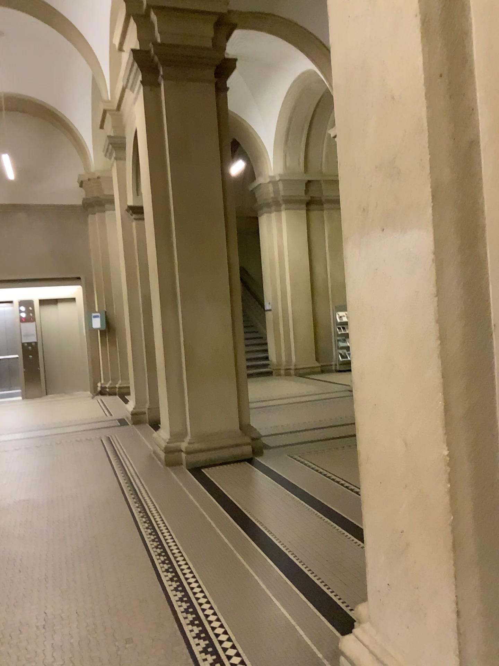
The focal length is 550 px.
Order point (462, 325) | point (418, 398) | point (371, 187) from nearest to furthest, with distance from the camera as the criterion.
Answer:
point (462, 325)
point (418, 398)
point (371, 187)

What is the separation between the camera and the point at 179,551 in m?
3.51

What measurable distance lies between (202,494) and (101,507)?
2.68 feet

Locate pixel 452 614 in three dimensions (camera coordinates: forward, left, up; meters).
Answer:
(1.68, -0.62, -0.87)

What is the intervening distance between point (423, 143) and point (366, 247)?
427 millimetres

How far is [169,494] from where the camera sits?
4.64 m

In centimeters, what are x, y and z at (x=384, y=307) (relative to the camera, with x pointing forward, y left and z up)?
(186, -46, 6)

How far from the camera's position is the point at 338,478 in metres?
4.72

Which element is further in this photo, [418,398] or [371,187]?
[371,187]

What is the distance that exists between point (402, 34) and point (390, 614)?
192cm

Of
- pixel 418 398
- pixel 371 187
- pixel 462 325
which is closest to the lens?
pixel 462 325

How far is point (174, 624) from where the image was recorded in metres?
2.69

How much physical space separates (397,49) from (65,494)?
14.3 feet

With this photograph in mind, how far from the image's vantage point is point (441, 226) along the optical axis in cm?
162

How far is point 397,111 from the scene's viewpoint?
5.59 ft

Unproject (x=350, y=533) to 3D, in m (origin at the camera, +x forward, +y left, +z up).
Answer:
(3.63, -0.67, -1.36)

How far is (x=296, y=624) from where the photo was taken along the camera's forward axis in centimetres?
262

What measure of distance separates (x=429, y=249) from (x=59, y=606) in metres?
2.63

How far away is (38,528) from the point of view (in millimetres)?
4047

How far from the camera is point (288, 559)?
10.8ft

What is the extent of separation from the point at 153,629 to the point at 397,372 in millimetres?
1825
